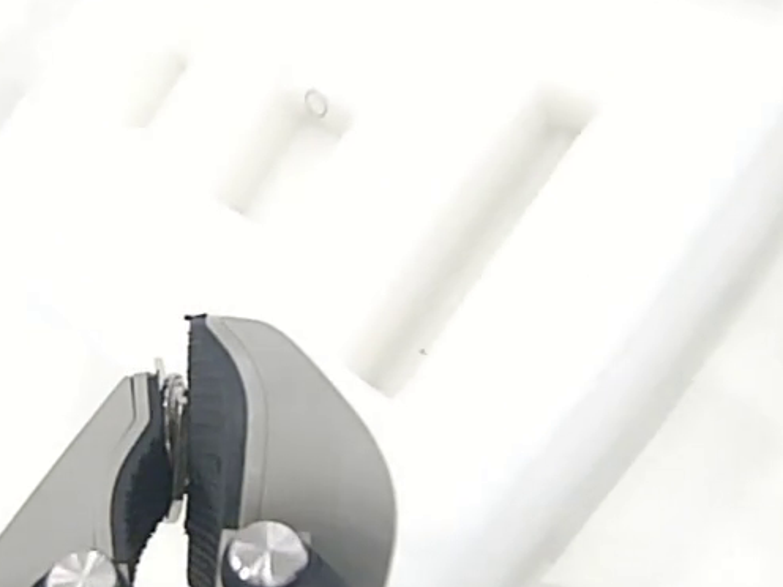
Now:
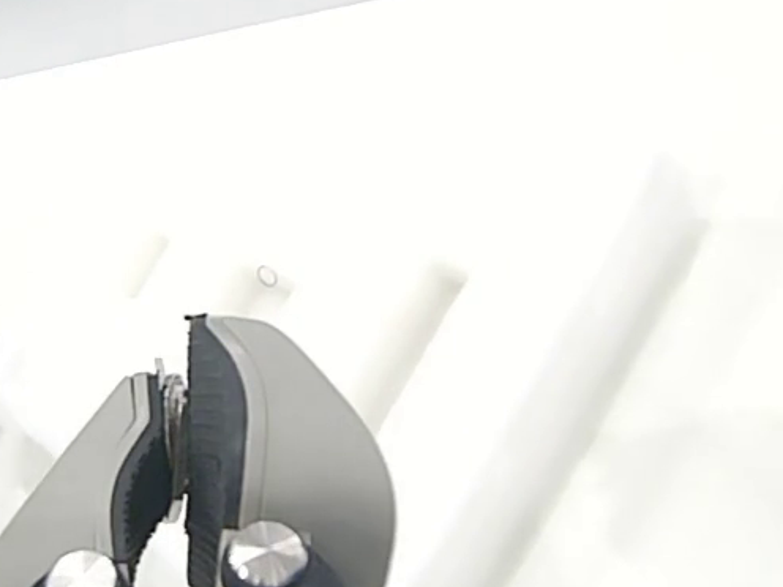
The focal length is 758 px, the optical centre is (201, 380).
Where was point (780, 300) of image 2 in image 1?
out of view
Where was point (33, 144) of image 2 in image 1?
out of view
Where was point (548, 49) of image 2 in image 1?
out of view
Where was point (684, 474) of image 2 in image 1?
out of view
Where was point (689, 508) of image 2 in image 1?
out of view
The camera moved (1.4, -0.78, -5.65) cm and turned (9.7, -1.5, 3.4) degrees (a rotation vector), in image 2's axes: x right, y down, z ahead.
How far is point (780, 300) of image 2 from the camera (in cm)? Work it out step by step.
In image 1: out of view, so can't triangulate
Estimated depth ≈ 22.2 cm
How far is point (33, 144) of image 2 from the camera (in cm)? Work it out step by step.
In image 1: out of view, so can't triangulate
Estimated depth ≈ 62.8 cm
